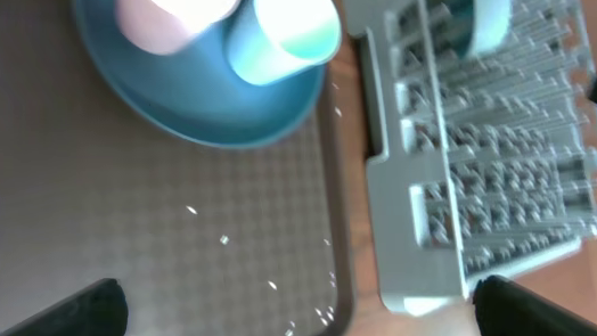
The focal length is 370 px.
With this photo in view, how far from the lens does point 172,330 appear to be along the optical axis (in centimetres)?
27.9

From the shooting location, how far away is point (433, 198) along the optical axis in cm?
36.6

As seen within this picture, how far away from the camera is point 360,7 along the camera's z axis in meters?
0.425

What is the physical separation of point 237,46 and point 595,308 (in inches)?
33.93

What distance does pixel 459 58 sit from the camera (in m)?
0.477

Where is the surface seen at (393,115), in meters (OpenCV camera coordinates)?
(0.101, -0.055, 0.392)

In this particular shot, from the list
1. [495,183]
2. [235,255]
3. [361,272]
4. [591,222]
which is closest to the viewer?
[235,255]

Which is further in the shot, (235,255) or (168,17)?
(235,255)

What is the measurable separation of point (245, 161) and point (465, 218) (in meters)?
0.317

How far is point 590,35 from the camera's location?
0.736m

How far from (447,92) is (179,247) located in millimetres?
410

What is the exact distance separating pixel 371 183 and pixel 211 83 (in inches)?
8.09

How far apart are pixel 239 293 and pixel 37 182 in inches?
6.80

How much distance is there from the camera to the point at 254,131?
31.6 cm

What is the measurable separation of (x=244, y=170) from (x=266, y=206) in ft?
0.129

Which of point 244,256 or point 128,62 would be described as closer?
point 128,62

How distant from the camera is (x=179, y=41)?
0.274 m

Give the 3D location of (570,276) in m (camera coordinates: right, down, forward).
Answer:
(0.512, 0.204, 0.692)

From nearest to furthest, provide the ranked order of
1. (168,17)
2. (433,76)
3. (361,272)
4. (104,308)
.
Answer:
1. (104,308)
2. (168,17)
3. (433,76)
4. (361,272)

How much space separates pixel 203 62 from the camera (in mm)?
323

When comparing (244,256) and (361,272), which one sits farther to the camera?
(361,272)

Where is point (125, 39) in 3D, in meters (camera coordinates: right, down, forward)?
(-0.133, -0.099, 0.283)

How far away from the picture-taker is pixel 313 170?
380mm
